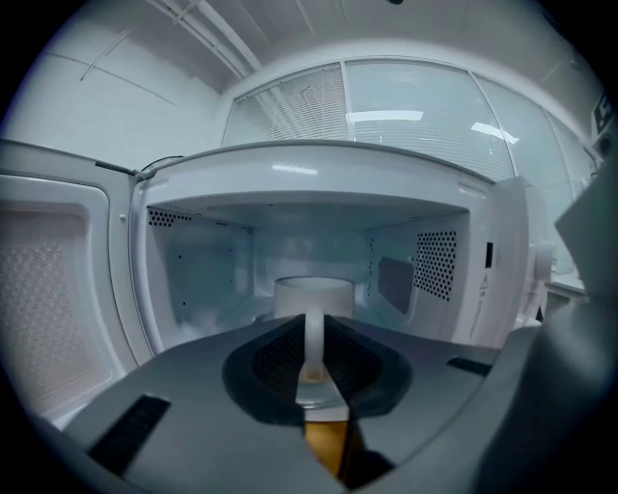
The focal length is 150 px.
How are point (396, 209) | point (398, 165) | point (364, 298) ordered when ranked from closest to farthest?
point (398, 165) < point (396, 209) < point (364, 298)

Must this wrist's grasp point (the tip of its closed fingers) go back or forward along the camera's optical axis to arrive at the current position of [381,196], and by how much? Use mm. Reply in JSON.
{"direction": "back", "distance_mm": 27}

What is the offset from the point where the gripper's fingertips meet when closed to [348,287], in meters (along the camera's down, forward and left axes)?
(-0.018, 0.013, -0.025)

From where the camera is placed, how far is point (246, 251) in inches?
12.84

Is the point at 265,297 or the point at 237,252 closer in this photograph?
the point at 237,252

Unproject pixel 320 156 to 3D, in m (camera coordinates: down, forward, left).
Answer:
(-0.055, 0.080, -0.006)

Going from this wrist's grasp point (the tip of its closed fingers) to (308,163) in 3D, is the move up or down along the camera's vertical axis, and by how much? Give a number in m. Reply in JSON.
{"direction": "up", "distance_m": 0.104}

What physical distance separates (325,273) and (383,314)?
0.522 ft

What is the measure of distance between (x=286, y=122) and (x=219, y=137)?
694mm

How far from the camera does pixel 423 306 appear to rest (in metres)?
0.132

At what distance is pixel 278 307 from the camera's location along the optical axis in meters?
0.120

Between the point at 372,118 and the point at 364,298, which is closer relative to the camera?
the point at 364,298

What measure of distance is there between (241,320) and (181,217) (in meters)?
0.187

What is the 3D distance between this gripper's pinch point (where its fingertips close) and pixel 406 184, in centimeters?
11.1

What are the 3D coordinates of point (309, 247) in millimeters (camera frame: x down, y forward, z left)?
(3, 346, 3)

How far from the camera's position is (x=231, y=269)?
0.275m

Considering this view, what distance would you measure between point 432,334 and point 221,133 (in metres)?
1.723

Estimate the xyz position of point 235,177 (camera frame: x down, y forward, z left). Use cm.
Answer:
(-4.5, 8.4, 4.9)

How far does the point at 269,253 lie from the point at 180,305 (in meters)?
0.230

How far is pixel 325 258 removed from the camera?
34.3 cm

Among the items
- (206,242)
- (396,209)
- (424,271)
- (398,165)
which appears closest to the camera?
(398,165)

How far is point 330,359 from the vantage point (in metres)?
0.089

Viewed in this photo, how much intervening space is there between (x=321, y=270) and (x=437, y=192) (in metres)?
0.291

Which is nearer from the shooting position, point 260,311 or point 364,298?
point 260,311

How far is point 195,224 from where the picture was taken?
0.535 ft

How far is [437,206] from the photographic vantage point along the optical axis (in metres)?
0.088

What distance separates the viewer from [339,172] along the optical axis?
81mm
